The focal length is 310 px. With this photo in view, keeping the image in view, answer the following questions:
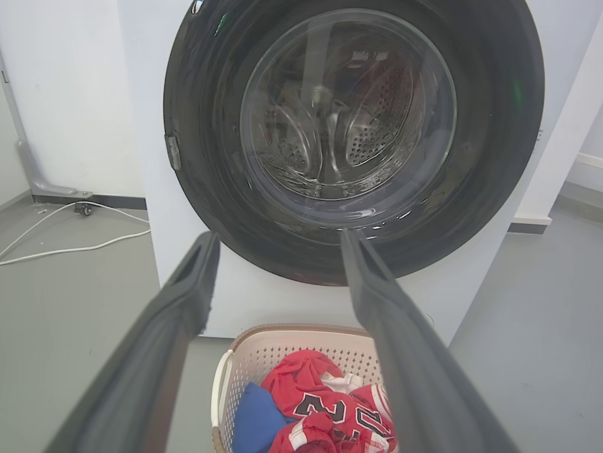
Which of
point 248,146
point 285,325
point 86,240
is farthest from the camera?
point 86,240

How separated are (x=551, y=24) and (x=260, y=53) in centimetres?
37.2

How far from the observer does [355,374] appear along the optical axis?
0.60 meters

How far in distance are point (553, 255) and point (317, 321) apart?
1011 millimetres

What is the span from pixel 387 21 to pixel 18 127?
123.6 cm

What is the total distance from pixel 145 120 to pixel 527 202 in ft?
4.37

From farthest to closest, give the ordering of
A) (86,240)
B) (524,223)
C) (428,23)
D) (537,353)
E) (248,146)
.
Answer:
(524,223) > (86,240) > (537,353) > (248,146) > (428,23)

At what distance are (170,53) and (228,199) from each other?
0.21 meters

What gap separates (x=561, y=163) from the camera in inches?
43.53

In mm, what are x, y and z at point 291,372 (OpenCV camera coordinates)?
(-20, 262, 556)

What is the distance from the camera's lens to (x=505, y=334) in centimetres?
79.1

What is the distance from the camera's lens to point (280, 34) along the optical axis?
1.250 feet

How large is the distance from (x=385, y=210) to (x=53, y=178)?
3.985ft

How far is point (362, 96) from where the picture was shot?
45.5 centimetres

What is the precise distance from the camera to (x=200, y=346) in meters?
0.68

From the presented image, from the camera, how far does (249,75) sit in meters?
0.41

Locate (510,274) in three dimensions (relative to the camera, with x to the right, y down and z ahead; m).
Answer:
(0.683, 0.155, 1.007)

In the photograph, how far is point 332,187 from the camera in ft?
1.76

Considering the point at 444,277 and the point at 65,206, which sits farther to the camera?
the point at 65,206

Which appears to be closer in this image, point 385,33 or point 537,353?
point 385,33

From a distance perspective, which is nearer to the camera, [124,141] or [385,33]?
[385,33]

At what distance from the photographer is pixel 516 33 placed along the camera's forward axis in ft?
1.11

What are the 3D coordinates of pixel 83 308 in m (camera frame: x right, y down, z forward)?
(-0.543, 0.205, 0.745)
